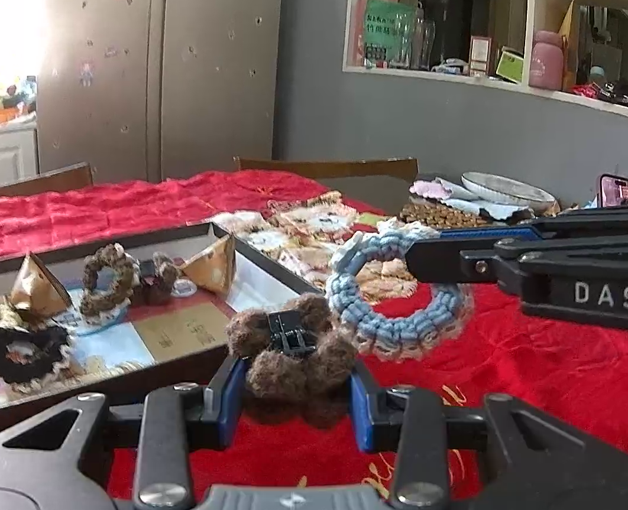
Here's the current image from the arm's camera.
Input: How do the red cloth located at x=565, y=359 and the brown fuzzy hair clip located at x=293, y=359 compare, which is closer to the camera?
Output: brown fuzzy hair clip
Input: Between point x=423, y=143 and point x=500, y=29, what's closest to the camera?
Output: point x=423, y=143
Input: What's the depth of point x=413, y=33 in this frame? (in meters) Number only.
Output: 1.27
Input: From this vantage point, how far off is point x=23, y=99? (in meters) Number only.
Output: 1.53
